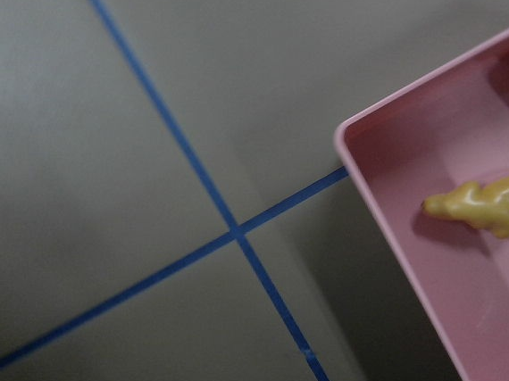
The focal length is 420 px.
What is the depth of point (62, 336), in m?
0.418
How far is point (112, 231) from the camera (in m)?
0.406
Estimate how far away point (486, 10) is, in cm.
36.2
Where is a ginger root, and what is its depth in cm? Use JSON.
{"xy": [499, 202], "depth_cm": 33.9}
